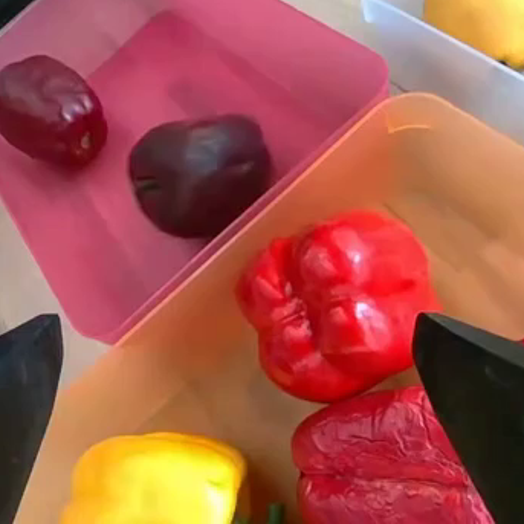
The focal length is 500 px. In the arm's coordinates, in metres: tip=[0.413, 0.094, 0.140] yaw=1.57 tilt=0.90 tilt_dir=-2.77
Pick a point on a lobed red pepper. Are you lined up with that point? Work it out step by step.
Lobed red pepper: at (336, 304)
Spot straight below the gripper: (329, 398)
Offset right in the image ≈ 0.010 m
Offset up in the image ≈ 0.028 m
Image right, in the arm's axes = (cos(yaw), sin(yaw)) = (cos(1.57), sin(1.57)) = (0.001, 1.000)
Image up, in the arm's axes = (-sin(yaw), cos(yaw)) = (-1.000, 0.001)
Move = offset right × image right + offset up × image up = 0.010 × (0.001, 1.000) + 0.028 × (-1.000, 0.001) = (-0.028, 0.010) m
Target = tip + move = (0.413, 0.094) + (-0.028, 0.010) = (0.385, 0.104) m
Distance to move = √((-0.028)² + 0.010²) = 0.030 m
Lined up (within 0.02 m)? 0.030 ≥ 0.02, so no
